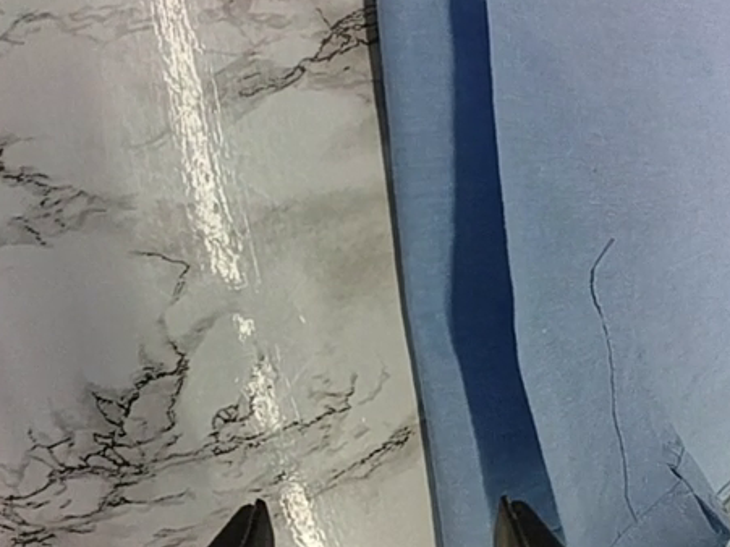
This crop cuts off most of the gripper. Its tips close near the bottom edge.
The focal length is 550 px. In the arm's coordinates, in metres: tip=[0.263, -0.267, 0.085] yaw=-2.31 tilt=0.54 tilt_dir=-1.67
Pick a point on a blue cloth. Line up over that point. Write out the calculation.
Blue cloth: at (666, 188)
Where the gripper would land: (276, 395)
Offset right in the image: about 0.178 m
Offset up in the image: about 0.063 m
Image right, in the arm's axes = (cos(yaw), sin(yaw)) = (cos(-2.31), sin(-2.31)) = (-0.674, -0.739)
Image up, in the arm's axes = (-sin(yaw), cos(yaw)) = (0.739, -0.674)
Move = offset right * image right + offset up * image up = 0.178 * (-0.674, -0.739) + 0.063 * (0.739, -0.674) = (-0.073, -0.174) m
Target = tip + move = (0.263, -0.267) + (-0.073, -0.174) = (0.190, -0.441) m
Length of the move = sqrt((-0.073)^2 + (-0.174)^2) = 0.189 m
Lined up already (within 0.02 m)? 0.189 >= 0.02, so no
